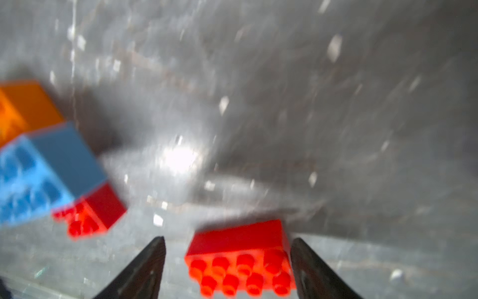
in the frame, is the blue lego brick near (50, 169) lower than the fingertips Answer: No.
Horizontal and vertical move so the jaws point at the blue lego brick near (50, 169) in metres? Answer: Jog 0.08 meters left and 0.05 meters up.
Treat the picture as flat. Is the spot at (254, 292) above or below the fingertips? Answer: The spot at (254, 292) appears below the fingertips in the picture.
